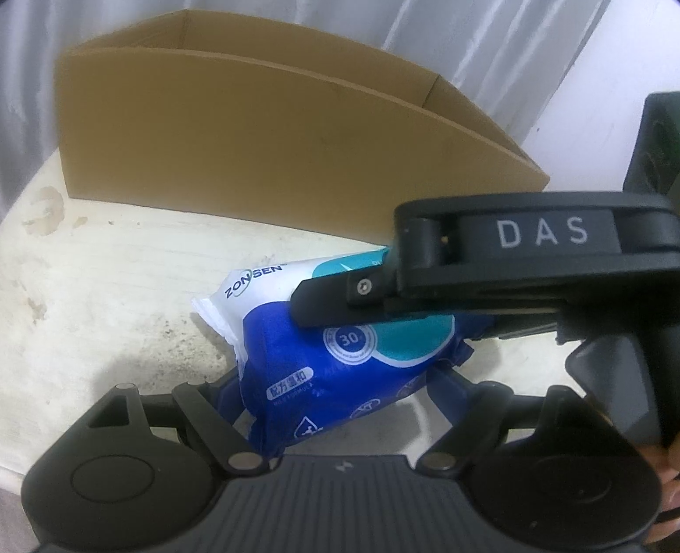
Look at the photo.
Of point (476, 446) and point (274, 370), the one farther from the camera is point (274, 370).
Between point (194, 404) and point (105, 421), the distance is 2.9 centimeters.
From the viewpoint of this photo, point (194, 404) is 8.4 centimeters away.
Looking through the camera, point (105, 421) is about 6.9 centimeters away.
